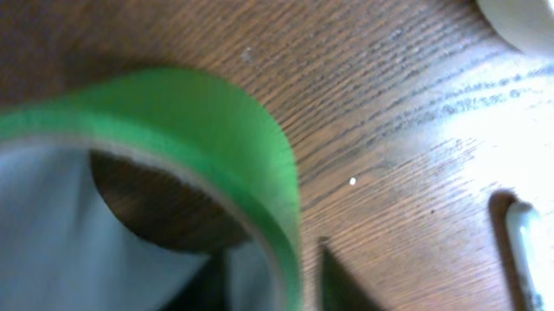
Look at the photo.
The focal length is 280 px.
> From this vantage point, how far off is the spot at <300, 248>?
Approx. 12.4 cm.
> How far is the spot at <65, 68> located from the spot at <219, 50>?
Approx. 5.5 cm.
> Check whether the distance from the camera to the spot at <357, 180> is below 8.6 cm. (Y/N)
N.
